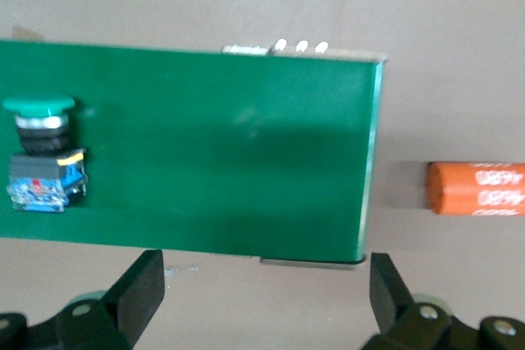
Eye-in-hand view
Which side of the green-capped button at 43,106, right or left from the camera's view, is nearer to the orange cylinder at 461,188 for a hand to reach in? right
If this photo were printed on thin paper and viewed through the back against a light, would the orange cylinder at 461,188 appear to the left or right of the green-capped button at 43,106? left
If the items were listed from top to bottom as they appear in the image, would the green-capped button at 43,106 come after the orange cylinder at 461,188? no
